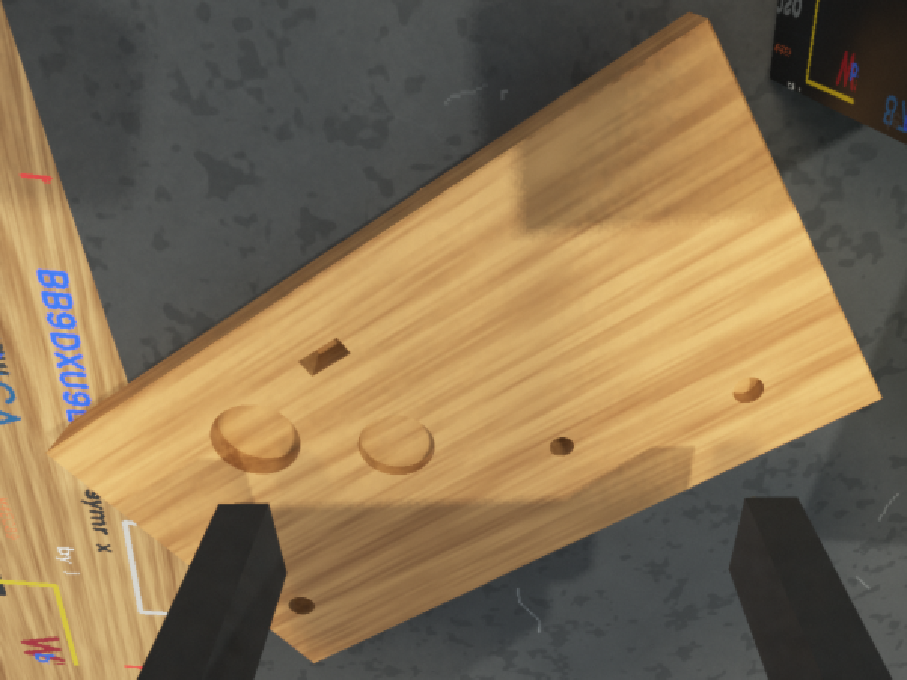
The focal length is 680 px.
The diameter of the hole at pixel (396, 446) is 2 cm.
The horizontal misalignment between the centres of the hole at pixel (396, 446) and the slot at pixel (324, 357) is 3 cm.
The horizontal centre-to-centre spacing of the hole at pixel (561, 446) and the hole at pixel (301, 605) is 9 cm.
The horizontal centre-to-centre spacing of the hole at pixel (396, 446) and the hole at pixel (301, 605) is 6 cm.
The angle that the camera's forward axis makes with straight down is 31 degrees.
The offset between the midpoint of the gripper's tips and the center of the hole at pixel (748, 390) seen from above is 6 cm.
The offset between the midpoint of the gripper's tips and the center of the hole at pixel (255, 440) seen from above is 6 cm.
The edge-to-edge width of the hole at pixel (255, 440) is 2 cm.
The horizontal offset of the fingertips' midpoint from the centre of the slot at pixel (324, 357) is 5 cm.
